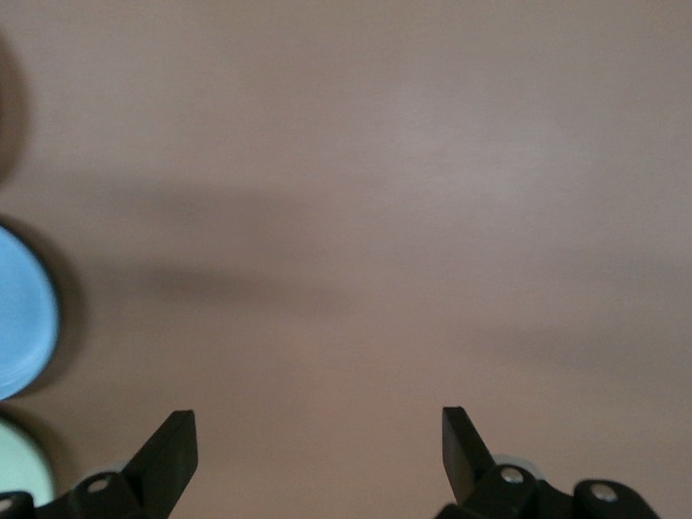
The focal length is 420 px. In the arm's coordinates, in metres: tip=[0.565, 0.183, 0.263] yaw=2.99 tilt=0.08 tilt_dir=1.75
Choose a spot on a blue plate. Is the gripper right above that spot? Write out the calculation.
Blue plate: pixel (29, 310)
Going straight down, the gripper lands at: (328, 268)
Error right in the image ≈ -0.298 m
Error up in the image ≈ -0.036 m
Image right, in the arm's axes = (cos(yaw), sin(yaw)) = (cos(2.99), sin(2.99)) = (-0.989, 0.151)
Image up, in the arm's axes = (-sin(yaw), cos(yaw)) = (-0.151, -0.989)
Move = error right * image right + error up * image up = -0.298 * (-0.989, 0.151) + (-0.036) * (-0.151, -0.989) = (0.300, -0.009) m
New position = tip + move = (0.565, 0.183) + (0.300, -0.009) = (0.865, 0.174) m
Length of the move = sqrt(0.300^2 + (-0.009)^2) = 0.300 m
Lined up (within 0.02 m)? 0.300 >= 0.02, so no
